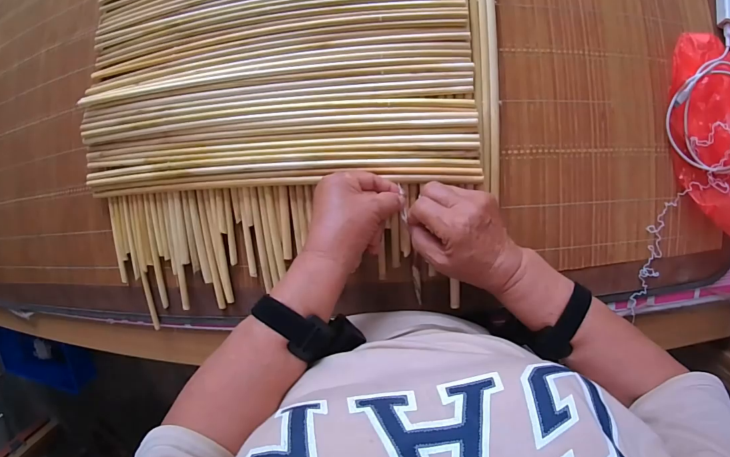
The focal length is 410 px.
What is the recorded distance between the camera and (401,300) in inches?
17.54

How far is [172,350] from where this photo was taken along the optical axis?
19.53 inches

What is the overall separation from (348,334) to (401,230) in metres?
0.125

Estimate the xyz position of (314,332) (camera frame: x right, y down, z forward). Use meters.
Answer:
(-0.040, 0.081, 0.313)

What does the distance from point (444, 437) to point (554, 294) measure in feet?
0.644

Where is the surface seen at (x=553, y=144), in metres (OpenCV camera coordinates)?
(0.202, -0.091, 0.404)

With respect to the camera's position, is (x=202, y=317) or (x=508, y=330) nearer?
(x=508, y=330)

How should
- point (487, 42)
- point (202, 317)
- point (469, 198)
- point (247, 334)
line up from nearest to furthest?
point (247, 334) → point (469, 198) → point (487, 42) → point (202, 317)

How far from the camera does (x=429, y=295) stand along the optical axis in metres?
0.434

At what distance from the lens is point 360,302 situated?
0.451 m

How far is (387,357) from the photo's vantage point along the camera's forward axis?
0.938 ft

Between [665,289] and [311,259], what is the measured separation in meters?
0.429

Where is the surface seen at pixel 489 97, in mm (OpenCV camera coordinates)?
(126, -135, 392)

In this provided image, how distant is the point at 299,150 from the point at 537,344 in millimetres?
301

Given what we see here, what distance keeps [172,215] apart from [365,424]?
0.354m

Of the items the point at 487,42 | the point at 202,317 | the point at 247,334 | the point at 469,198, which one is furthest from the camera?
the point at 202,317

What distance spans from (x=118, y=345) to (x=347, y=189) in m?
0.434

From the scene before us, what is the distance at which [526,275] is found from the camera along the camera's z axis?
344mm

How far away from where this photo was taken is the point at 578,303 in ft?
1.091

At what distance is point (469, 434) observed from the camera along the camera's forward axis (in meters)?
0.194

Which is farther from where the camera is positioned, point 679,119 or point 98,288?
point 98,288

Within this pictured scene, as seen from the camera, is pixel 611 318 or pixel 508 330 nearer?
pixel 611 318

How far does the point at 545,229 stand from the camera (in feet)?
1.375
